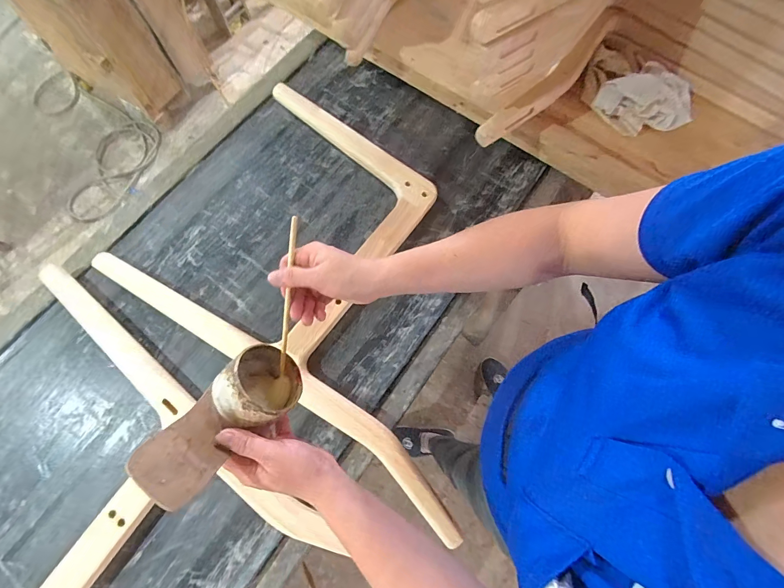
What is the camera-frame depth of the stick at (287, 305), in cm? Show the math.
Opposite edges: (295, 215), (281, 375)
Physical size across the view ≈ 17.8 cm
Size in the image = √((295 - 281)² + (375 - 215)²) = 161 px
Focal length ≈ 360 px
Distance from the camera = focal length · physical size / size in the image = 360 · 17.8 / 161 = 39.8 cm
